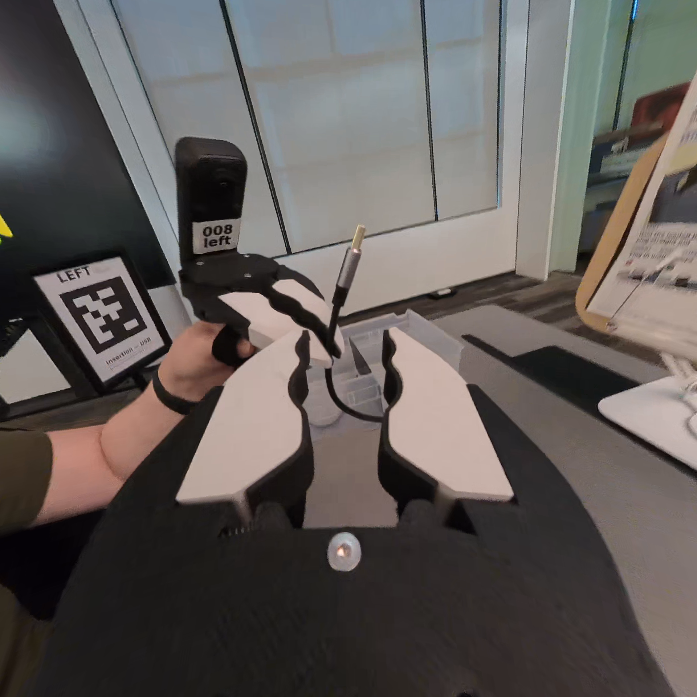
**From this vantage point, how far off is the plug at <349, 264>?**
0.144m.

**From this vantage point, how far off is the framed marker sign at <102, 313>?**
0.716m.

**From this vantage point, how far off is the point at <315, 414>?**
0.449m.

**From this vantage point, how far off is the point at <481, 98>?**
2.700m.

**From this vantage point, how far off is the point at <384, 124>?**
2.593m.

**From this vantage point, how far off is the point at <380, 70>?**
2.444m.

